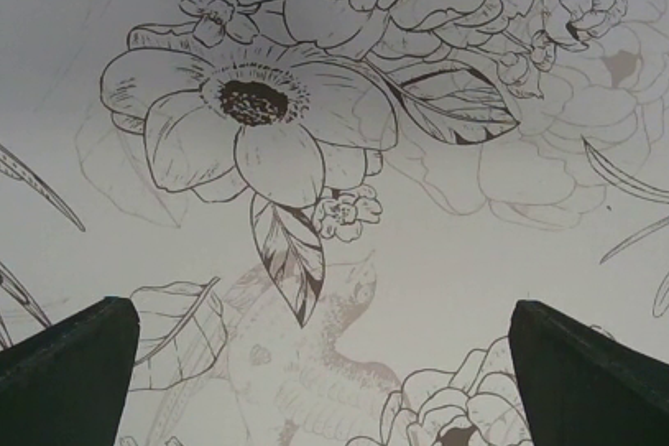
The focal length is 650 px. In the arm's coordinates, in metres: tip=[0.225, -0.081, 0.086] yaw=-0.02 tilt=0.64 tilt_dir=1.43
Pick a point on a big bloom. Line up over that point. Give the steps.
Big bloom: at (286, 124)
Where the gripper would land: (292, 229)
Offset right in the picture ≈ -0.002 m
Offset up in the picture ≈ 0.037 m
Picture right, in the arm's axes = (cos(yaw), sin(yaw)) = (cos(-0.02), sin(-0.02)) = (1.000, -0.020)
Picture up, in the arm's axes = (-sin(yaw), cos(yaw)) = (0.020, 1.000)
Move = offset right × picture right + offset up × picture up = -0.002 × (1.000, -0.020) + 0.037 × (0.020, 1.000) = (-0.001, 0.037) m
Goal = tip + move = (0.225, -0.081) + (-0.001, 0.037) = (0.224, -0.044) m
Length of the move = √((-0.001)² + 0.037²) = 0.037 m
Lined up before the move (within 0.02 m)? 0.037 ≥ 0.02, so no
